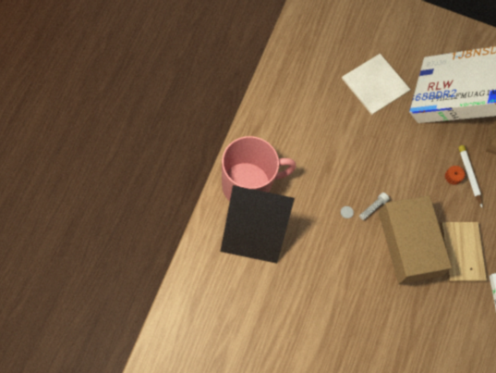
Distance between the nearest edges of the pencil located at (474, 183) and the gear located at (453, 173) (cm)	0.8
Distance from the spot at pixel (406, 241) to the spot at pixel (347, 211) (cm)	10.4
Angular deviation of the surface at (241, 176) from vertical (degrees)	90
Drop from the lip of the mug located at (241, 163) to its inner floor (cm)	8.3
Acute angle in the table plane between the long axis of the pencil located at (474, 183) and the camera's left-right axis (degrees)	78
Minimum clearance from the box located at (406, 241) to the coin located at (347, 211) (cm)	3.9
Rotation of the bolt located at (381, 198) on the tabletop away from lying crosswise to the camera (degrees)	42
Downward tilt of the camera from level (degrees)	67
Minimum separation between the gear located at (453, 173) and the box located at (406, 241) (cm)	6.0
